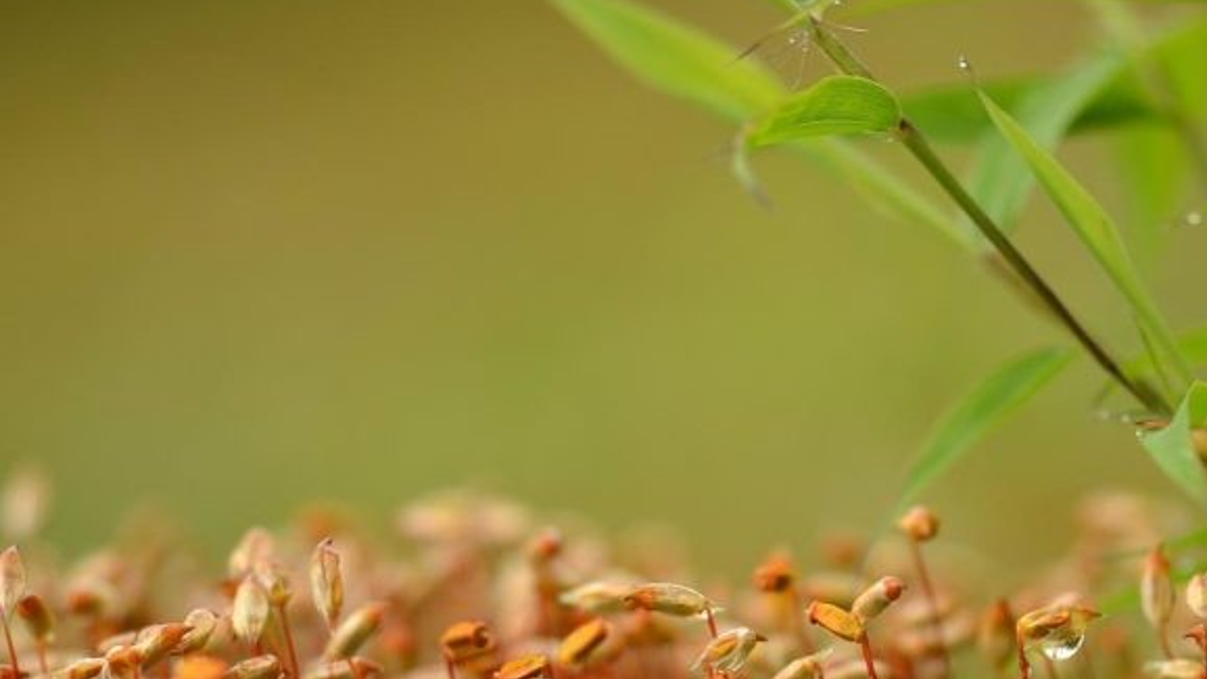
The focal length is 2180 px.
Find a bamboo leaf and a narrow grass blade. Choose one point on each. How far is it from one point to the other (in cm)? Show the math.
Bamboo leaf: pixel (1089, 228), depth ≈ 11.4 cm
Narrow grass blade: pixel (982, 414), depth ≈ 12.5 cm
Offset in the image plane ≈ 1.0 cm
Depth offset = 12.5 - 11.4 = 1.1 cm
Distance = √(offset in the image plane² + depth offset²) = √(1.0² + 1.1²) = 1.5 cm
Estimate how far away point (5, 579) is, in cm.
11.7
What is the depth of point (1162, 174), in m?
0.166
